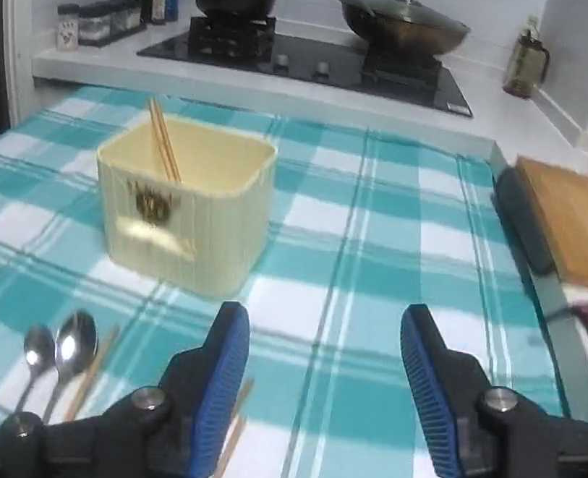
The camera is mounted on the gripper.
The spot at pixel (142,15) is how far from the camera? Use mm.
1121mm
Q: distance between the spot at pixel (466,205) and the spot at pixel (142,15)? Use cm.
103.9cm
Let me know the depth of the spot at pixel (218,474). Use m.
0.290m
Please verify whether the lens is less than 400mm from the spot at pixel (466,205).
no
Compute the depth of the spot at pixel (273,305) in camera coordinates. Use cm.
44.0cm
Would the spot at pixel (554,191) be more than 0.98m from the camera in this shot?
no
